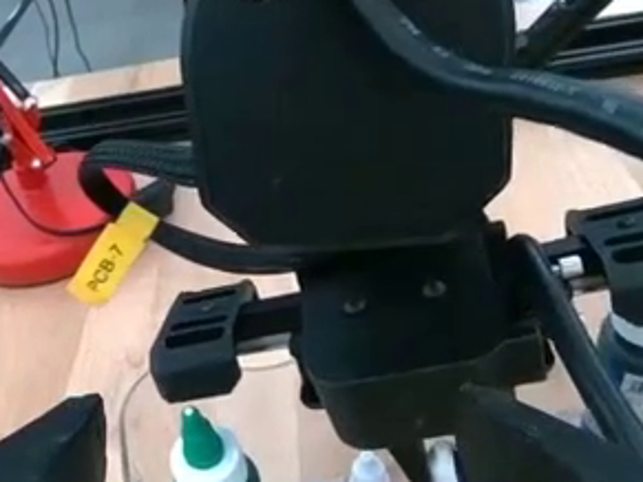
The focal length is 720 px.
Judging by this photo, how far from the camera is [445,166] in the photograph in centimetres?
14.1

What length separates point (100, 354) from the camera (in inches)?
17.25

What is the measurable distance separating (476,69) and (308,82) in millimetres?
30

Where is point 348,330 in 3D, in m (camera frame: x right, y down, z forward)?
(0.006, 0.023, 0.185)

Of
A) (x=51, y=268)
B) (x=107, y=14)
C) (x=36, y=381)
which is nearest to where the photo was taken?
(x=36, y=381)

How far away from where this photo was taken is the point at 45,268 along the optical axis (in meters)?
0.490

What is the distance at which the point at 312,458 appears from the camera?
0.368m

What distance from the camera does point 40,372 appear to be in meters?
0.430

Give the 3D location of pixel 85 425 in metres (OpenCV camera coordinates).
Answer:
(-0.030, 0.024, 0.087)

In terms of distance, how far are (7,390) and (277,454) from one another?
181mm

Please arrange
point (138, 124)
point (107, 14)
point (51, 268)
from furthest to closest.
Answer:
point (107, 14) > point (138, 124) > point (51, 268)

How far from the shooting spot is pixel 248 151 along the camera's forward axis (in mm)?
140

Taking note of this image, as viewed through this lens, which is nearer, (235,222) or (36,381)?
(235,222)

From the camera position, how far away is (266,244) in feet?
0.484

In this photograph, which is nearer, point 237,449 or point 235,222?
point 235,222

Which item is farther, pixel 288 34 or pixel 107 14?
pixel 107 14

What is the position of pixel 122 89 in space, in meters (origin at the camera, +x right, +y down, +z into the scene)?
(-0.204, -0.155, 0.718)

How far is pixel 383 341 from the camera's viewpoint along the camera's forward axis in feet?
0.596

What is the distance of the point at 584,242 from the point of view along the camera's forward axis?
0.764ft

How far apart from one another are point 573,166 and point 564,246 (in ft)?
1.074

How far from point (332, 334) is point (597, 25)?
0.566 meters

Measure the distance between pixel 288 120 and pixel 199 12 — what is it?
0.084ft

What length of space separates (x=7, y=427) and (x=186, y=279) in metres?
0.153
